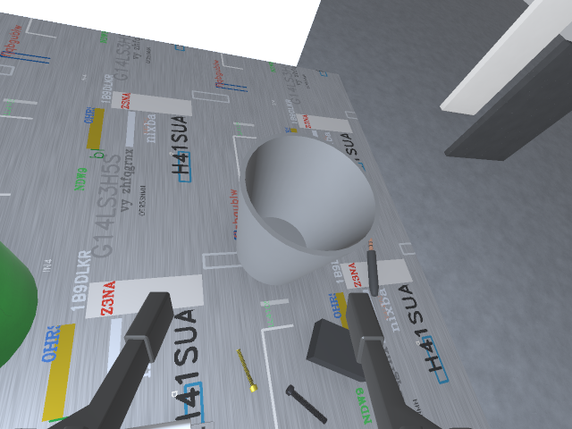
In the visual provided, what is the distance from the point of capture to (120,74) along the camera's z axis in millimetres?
292

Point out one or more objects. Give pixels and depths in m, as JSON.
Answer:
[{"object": "block", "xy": [334, 349], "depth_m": 0.203}, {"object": "bolt", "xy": [247, 371], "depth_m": 0.190}, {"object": "plug", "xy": [373, 270], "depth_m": 0.256}]

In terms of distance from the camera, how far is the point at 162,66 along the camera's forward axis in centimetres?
31.6

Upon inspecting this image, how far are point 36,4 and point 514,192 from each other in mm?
1888

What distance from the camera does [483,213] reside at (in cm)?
136.7

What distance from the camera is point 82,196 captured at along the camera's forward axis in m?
0.219

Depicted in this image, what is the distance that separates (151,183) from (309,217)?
0.130 m

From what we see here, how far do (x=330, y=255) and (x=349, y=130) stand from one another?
9.61 inches

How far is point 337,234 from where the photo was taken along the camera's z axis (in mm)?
214

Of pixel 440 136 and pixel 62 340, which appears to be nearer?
pixel 62 340

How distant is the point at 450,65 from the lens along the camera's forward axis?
214.2cm

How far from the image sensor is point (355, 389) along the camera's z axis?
0.208m

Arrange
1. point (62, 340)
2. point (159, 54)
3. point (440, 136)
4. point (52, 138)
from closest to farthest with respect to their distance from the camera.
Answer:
point (62, 340) → point (52, 138) → point (159, 54) → point (440, 136)

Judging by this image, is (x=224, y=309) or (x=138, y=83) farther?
(x=138, y=83)

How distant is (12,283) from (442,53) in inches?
107.25

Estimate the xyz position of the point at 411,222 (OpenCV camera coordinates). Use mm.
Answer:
(495, 33, 1190)

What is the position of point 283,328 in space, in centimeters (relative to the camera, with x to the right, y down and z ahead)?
(-0.2, 8.1, 21.5)

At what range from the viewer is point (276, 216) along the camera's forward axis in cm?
25.6
